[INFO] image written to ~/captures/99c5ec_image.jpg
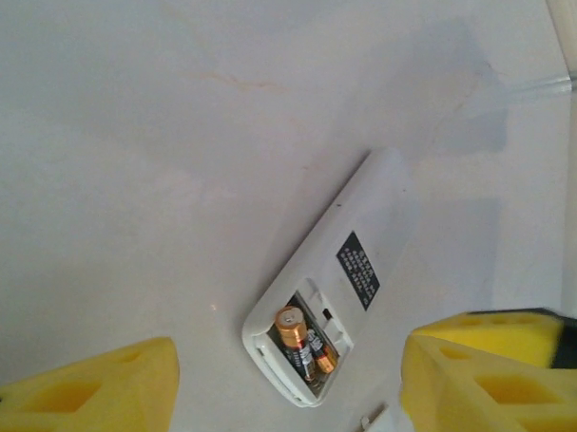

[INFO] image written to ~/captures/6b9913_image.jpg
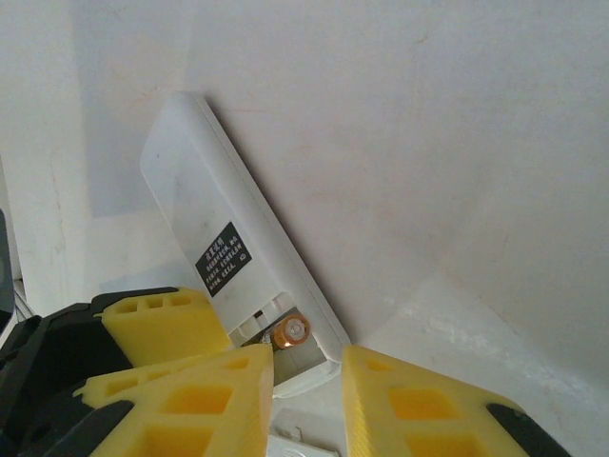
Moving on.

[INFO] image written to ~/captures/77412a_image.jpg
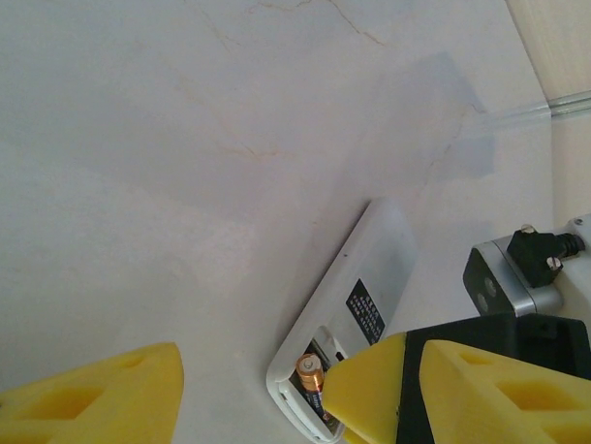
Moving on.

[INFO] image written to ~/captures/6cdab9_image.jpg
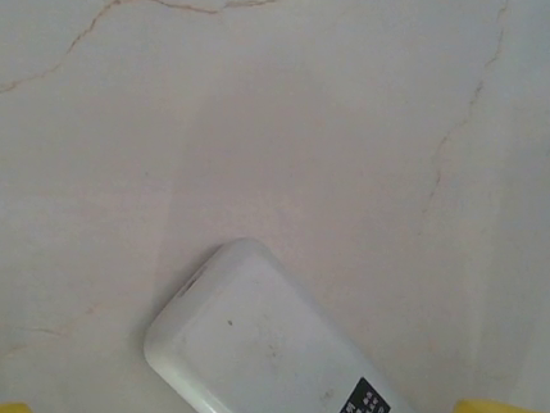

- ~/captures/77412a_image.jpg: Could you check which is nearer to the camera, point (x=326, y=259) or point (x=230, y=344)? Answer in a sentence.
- Pretty sure it's point (x=230, y=344).
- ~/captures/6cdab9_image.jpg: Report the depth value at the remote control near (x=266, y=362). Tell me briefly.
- Roughly 0.155 m from the viewpoint.
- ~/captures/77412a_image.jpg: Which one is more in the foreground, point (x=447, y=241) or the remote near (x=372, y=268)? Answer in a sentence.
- That would be the remote near (x=372, y=268).
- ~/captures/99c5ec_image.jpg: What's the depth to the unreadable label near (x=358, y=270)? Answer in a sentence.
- It's 0.171 m away.
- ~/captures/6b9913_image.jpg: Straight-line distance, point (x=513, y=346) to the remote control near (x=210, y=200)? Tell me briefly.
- 0.114 m
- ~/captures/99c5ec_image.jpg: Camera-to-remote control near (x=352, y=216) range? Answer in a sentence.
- I'd say 0.168 m.
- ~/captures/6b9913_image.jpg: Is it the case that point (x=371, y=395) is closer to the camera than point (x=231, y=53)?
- Yep.
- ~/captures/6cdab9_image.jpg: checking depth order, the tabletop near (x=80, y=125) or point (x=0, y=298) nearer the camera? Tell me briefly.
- Point (x=0, y=298).
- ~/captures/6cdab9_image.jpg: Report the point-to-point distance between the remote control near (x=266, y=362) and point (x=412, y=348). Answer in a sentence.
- That's roughly 0.084 m.
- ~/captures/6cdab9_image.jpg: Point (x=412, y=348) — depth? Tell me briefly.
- Depth: 0.213 m.
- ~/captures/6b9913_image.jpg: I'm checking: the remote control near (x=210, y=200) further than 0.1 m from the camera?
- Yep.
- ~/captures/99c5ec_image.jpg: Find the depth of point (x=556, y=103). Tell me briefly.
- Close to 0.623 m.
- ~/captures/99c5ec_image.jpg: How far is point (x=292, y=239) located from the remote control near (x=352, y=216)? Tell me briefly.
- ~0.029 m
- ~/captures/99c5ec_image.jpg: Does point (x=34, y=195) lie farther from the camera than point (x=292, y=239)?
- Nope.
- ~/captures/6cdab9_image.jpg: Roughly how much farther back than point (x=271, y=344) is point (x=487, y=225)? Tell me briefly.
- Approximately 0.097 m.
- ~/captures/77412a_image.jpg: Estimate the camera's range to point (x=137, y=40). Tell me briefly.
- Roughly 0.131 m from the viewpoint.
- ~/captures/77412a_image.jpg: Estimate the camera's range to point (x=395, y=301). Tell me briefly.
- Depth: 0.216 m.
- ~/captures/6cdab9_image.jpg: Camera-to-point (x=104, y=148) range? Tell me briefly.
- Looks like 0.159 m.
